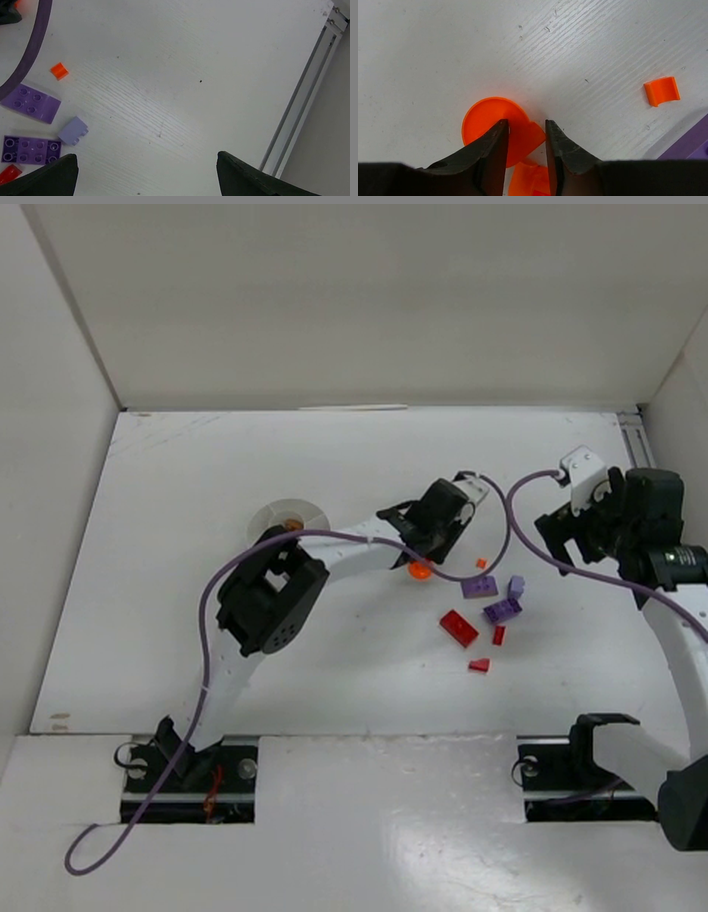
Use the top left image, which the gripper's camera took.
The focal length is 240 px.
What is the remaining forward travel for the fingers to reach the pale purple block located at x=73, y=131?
Roughly 0.098 meters
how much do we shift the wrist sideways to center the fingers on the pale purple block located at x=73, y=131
0.091 meters to the left
